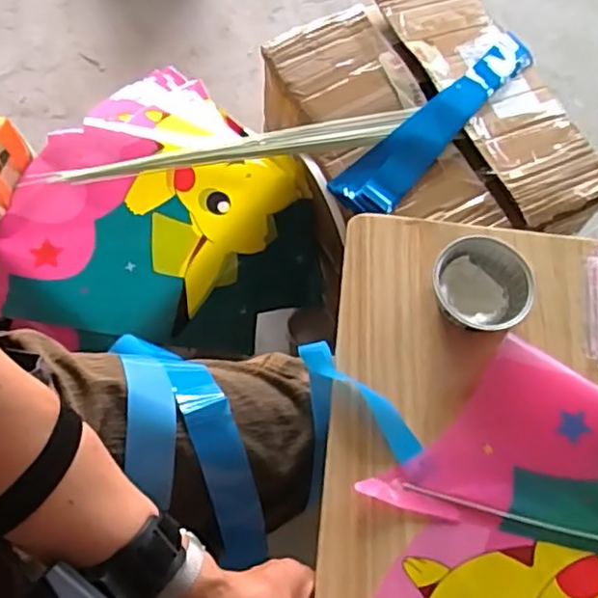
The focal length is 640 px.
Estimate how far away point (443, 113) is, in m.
0.84
